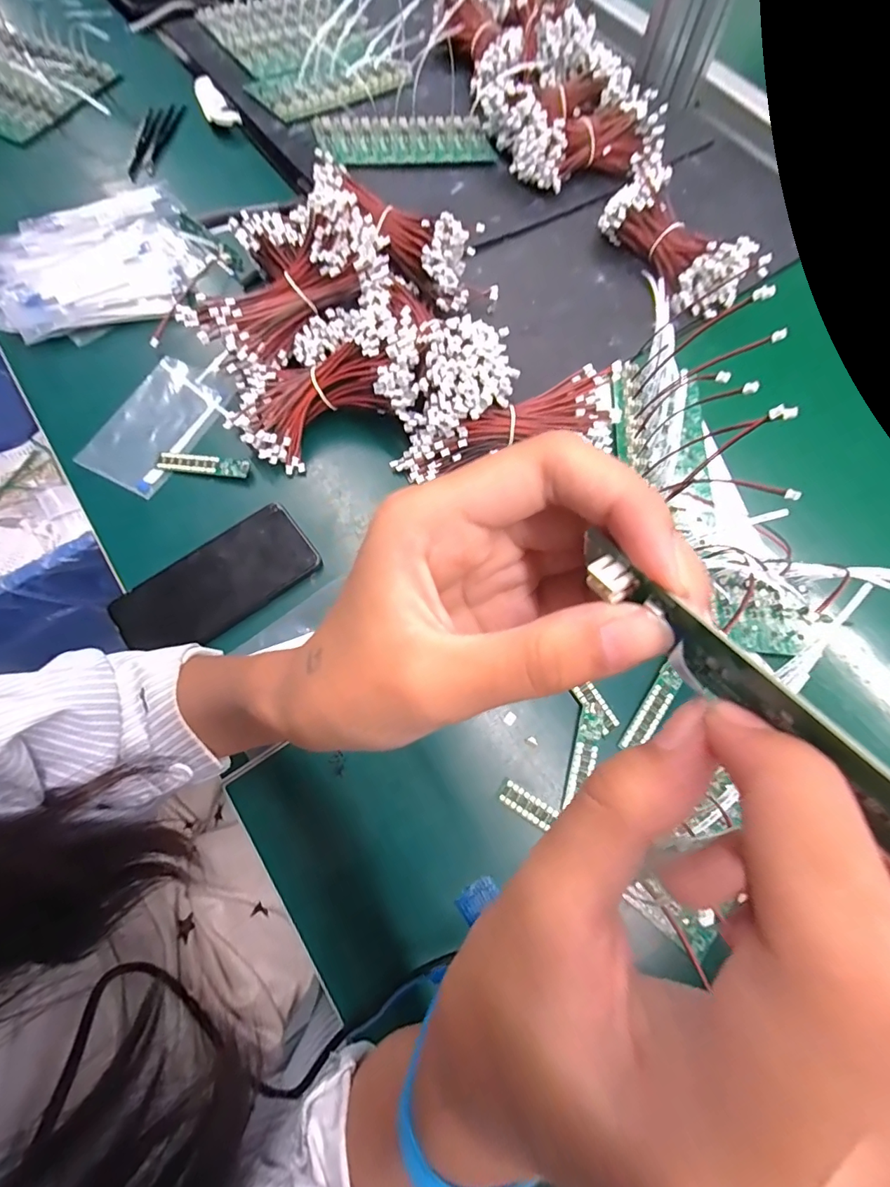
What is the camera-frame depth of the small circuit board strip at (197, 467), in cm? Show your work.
Edge pixels: (157, 461), (251, 470)
True span across the view ≈ 8.3 cm
Span in pixels = √((251 - 157)² + (470 - 461)²) = 94 px
Focal length ≈ 470 px
Depth = focal length × true span / span in pixels = 470 × 8.3 / 94 = 41.5 cm
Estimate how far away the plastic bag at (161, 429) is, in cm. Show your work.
Edge pixels: (214, 364), (111, 482)
True span across the view ≈ 14.3 cm
Span in pixels = √((214 - 111)² + (482 - 364)²) = 157 px
Depth = focal length × true span / span in pixels = 470 × 14.3 / 157 = 42.8 cm
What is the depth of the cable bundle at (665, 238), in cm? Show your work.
Edge pixels: (616, 190), (736, 300)
True span across the view ≈ 16.9 cm
Span in pixels = √((736 - 616)² + (300 - 190)²) = 163 px
Depth = focal length × true span / span in pixels = 470 × 16.9 / 163 = 48.7 cm
